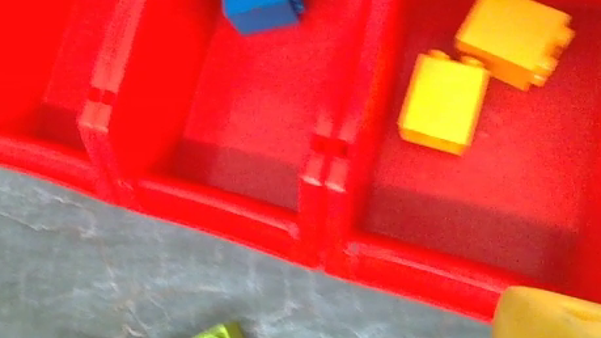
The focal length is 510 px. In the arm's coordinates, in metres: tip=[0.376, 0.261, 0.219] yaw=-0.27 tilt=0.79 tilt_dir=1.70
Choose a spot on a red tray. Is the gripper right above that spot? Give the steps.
Red tray: at (219, 202)
Going straight down, the gripper lands at: (364, 277)
Gap right in the image ≈ -0.070 m
Gap up in the image ≈ 0.036 m
Image right, in the arm's axes = (cos(yaw), sin(yaw)) = (cos(-0.27), sin(-0.27)) = (0.964, -0.267)
Image up, in the arm's axes = (-sin(yaw), cos(yaw)) = (0.267, 0.964)
Move = gap right * image right + gap up * image up = -0.070 * (0.964, -0.267) + 0.036 * (0.267, 0.964) = (-0.058, 0.053) m
Target = tip + move = (0.376, 0.261) + (-0.058, 0.053) = (0.318, 0.314) m
Length of the move = sqrt((-0.058)^2 + 0.053^2) = 0.079 m
Lined up (within 0.02 m)? 0.079 >= 0.02, so no
